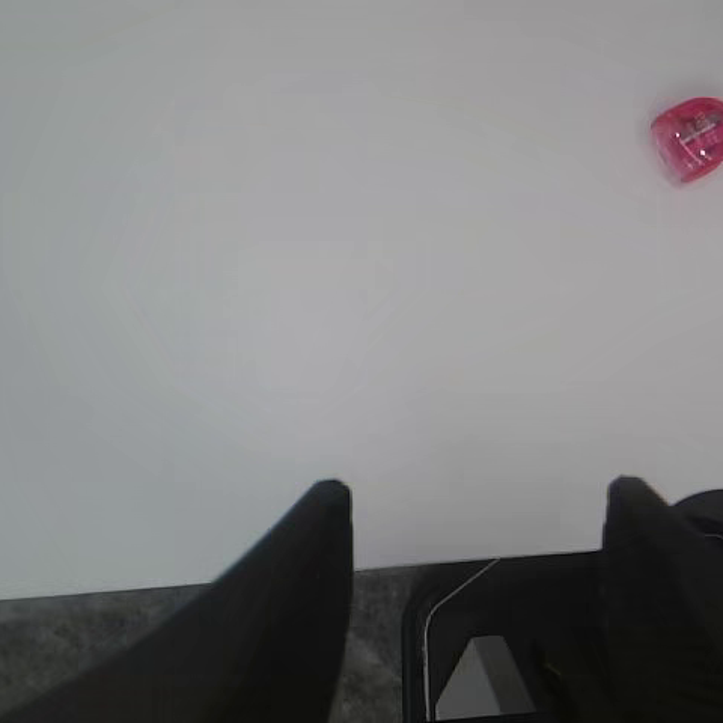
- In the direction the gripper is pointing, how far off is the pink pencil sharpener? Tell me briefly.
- I'd say 281 mm.
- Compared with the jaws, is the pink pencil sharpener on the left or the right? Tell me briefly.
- Right, no doubt.
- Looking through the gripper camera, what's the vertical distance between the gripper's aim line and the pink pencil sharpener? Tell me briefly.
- You need 34 mm up.
